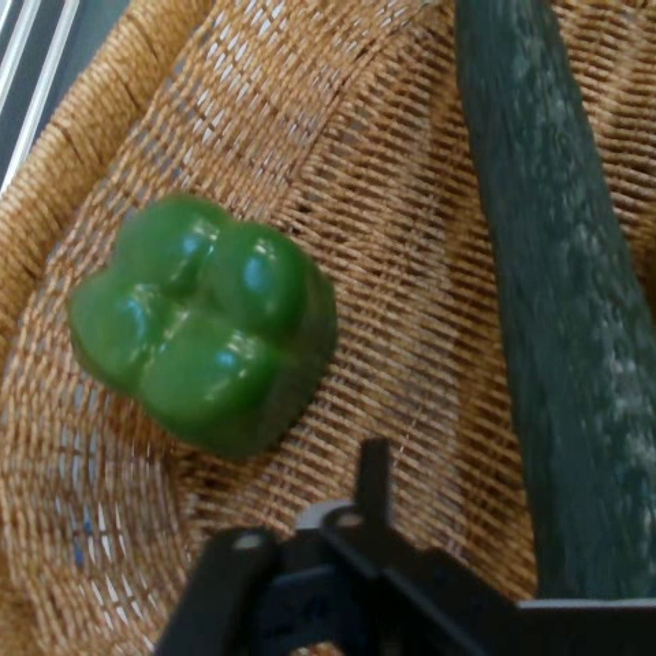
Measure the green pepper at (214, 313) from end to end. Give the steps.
Physical size ≈ 5.8 cm
Endpoints: (145, 409), (275, 230)
Size in the image = √((275 - 145)² + (409 - 230)²) = 221 px
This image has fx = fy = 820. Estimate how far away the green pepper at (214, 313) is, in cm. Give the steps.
Depth = focal length × physical size / size in the image = 820 × 5.8 / 221 = 21.5 cm
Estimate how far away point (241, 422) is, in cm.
22.5
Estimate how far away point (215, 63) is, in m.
0.30
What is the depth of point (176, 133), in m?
0.29
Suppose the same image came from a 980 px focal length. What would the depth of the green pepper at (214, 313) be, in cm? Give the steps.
Depth = focal length × physical size / size in the image = 980 × 5.8 / 221 = 25.7 cm
